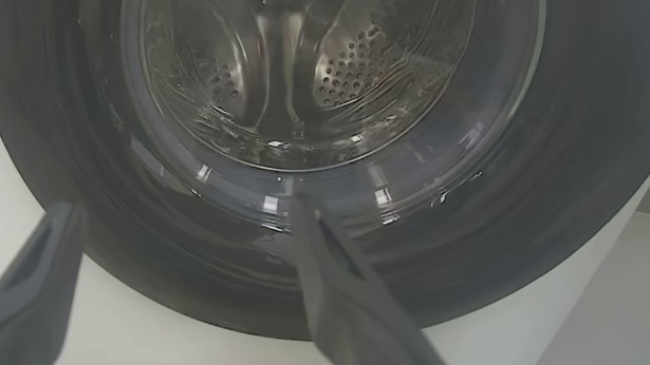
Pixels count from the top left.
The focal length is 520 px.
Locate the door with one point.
x=33, y=14
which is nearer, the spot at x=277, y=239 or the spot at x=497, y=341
The spot at x=277, y=239.
